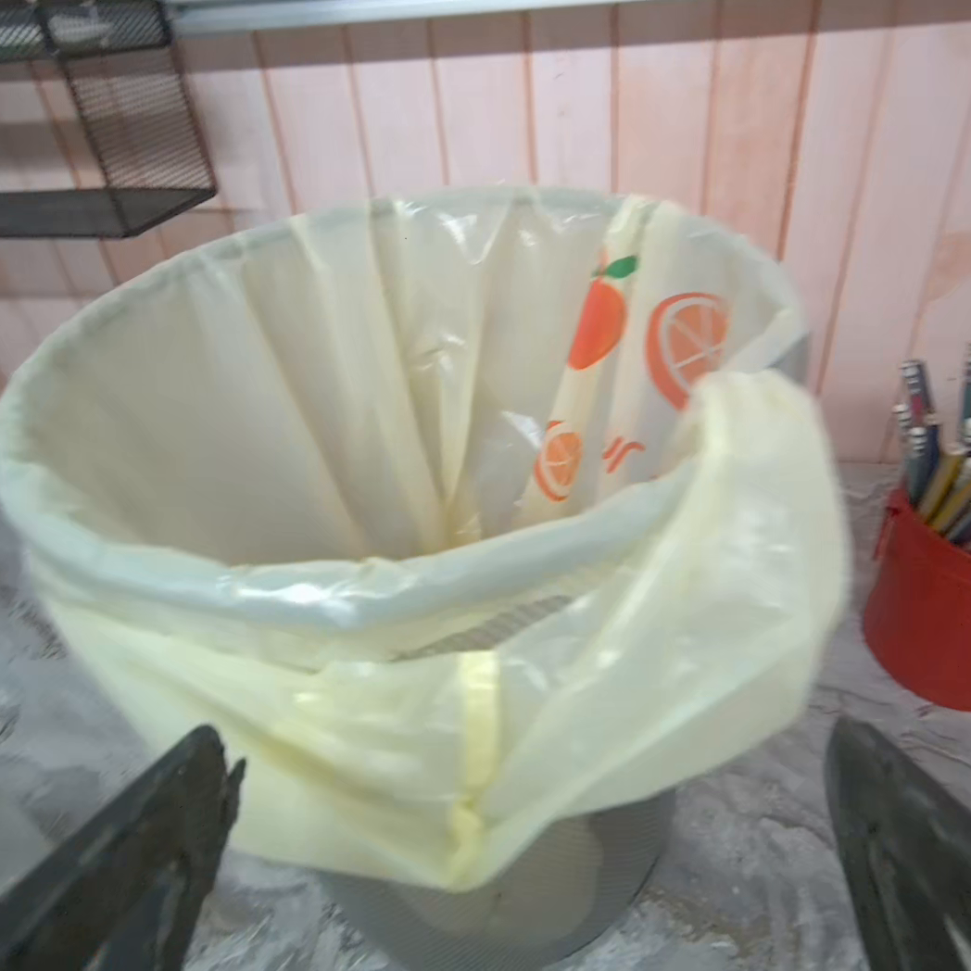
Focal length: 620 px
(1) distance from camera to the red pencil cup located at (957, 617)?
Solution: 14.1 inches
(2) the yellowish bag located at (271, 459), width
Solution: 8.4 inches
